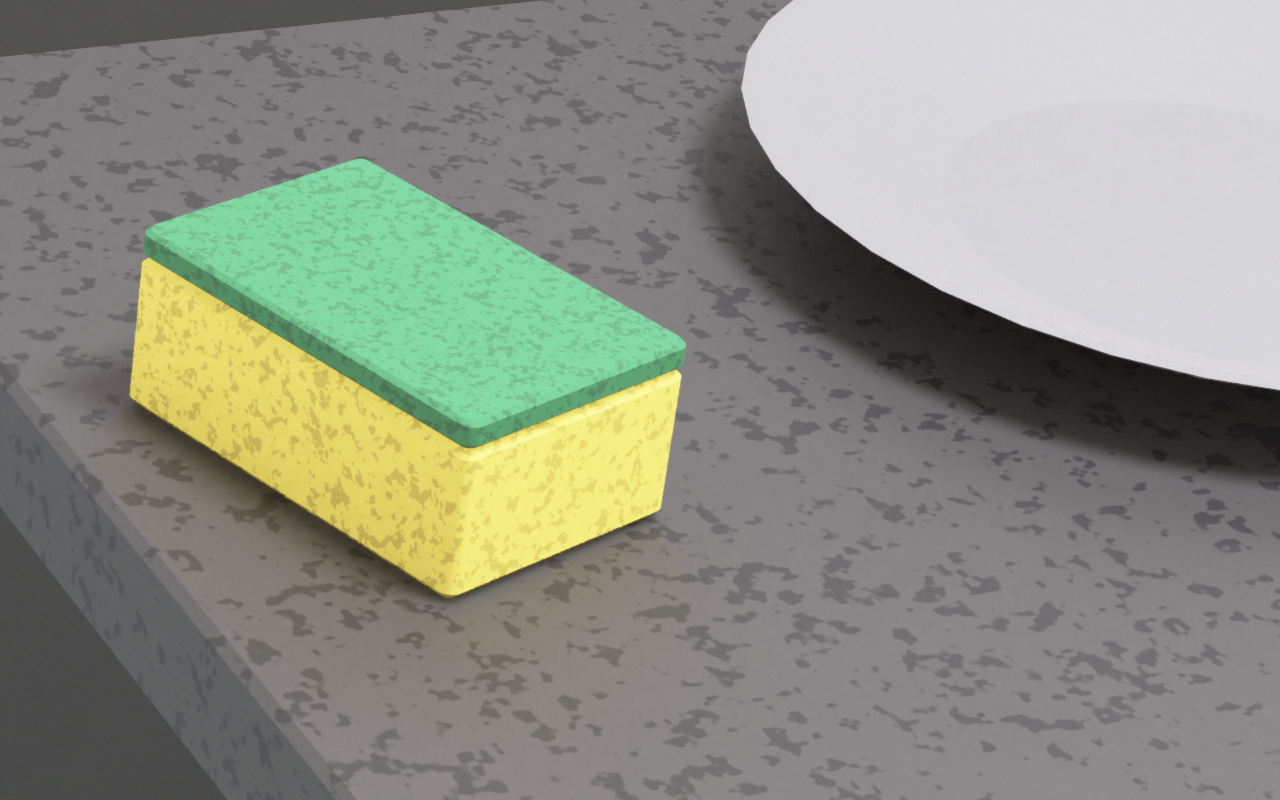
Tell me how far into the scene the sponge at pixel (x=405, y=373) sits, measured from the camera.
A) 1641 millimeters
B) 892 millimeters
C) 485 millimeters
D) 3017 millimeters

B) 892 millimeters

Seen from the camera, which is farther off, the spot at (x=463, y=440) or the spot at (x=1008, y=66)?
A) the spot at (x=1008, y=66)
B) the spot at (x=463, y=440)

A) the spot at (x=1008, y=66)

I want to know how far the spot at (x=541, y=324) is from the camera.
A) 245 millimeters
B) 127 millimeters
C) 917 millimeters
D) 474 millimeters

C) 917 millimeters

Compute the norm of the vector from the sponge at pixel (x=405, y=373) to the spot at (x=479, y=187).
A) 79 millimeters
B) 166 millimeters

B) 166 millimeters

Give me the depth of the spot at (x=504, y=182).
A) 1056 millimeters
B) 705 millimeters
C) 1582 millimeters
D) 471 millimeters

A) 1056 millimeters

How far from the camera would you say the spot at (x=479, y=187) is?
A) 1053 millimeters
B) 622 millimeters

A) 1053 millimeters

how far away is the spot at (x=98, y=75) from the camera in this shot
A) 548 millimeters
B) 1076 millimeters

B) 1076 millimeters

